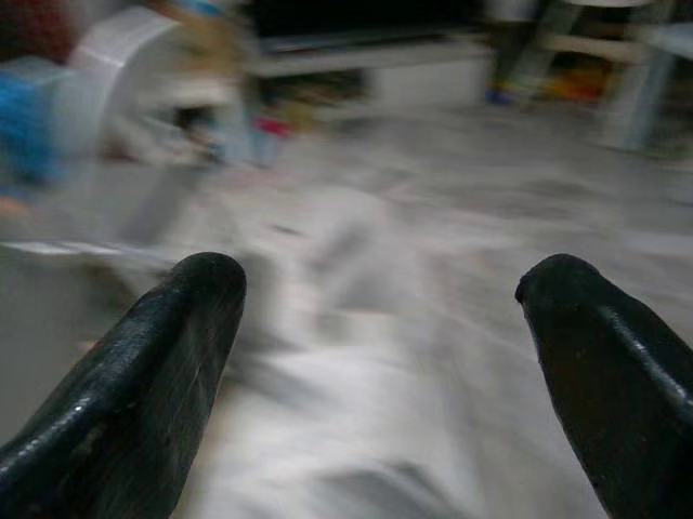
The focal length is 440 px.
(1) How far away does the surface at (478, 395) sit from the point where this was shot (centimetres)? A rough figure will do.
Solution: Approximately 94 cm
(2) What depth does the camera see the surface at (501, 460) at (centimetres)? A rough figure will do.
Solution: Approximately 85 cm
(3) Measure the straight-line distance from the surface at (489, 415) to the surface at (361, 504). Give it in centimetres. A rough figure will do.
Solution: Approximately 32 cm
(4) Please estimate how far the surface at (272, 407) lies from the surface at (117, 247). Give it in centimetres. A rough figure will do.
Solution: Approximately 46 cm
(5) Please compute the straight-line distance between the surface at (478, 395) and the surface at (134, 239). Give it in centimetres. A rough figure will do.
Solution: Approximately 77 cm
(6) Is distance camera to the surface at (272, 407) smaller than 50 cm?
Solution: No
